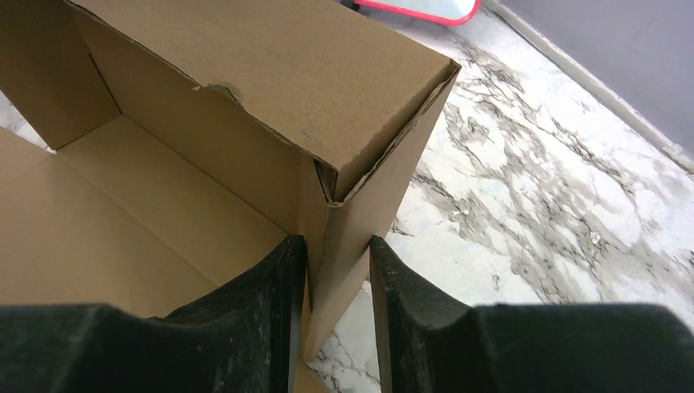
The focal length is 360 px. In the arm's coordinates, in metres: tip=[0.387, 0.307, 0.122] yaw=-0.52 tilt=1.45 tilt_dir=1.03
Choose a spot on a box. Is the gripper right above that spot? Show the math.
Box: at (287, 98)
Where the gripper would land: (336, 243)
Gap right in the image ≈ -0.020 m
Gap up in the image ≈ 0.006 m
Image right, in the arm's axes = (cos(yaw), sin(yaw)) = (cos(-0.52), sin(-0.52)) = (0.868, -0.497)
Image up, in the arm's axes = (-sin(yaw), cos(yaw)) = (0.497, 0.868)
Move = gap right × image right + gap up × image up = -0.020 × (0.868, -0.497) + 0.006 × (0.497, 0.868) = (-0.014, 0.015) m
Goal = tip + move = (0.387, 0.307) + (-0.014, 0.015) = (0.373, 0.322) m
Length of the move = √((-0.014)² + 0.015²) = 0.021 m
Lined up (within 0.02 m)? 0.021 ≥ 0.02, so no
